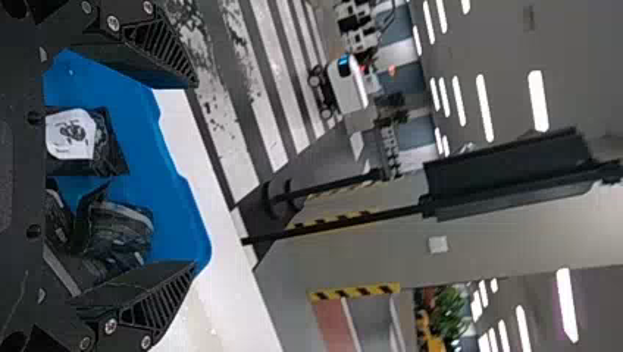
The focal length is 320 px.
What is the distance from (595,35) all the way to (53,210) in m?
3.554

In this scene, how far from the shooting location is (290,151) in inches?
126.75

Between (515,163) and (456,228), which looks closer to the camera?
(515,163)

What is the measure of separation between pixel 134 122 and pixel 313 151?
3627mm

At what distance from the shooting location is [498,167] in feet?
5.050

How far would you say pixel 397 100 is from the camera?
12.090 metres

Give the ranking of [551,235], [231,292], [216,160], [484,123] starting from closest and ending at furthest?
[231,292], [216,160], [551,235], [484,123]

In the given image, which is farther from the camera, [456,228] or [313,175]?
[313,175]

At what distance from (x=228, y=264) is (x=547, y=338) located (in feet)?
21.943

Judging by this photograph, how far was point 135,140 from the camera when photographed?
0.398 metres

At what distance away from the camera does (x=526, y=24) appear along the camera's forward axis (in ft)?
11.787

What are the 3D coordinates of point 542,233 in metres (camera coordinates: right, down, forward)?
(1.617, 0.415, 2.205)

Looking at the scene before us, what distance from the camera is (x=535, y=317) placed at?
5.685 metres

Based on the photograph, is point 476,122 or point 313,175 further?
point 476,122

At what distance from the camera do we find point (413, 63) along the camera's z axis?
1162.0 cm

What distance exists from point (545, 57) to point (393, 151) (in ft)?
30.033

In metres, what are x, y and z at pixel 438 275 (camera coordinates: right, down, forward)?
(0.988, 0.784, 2.470)

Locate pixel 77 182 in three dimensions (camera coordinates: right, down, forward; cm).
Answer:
(-27.1, 0.9, 36.4)

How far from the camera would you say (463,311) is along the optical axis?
426.89 inches

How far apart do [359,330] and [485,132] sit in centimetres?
450.1

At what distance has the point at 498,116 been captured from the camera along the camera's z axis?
17.023 ft

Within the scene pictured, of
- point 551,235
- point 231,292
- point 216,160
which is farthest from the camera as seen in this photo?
point 551,235

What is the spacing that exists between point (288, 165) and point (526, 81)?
320.1cm
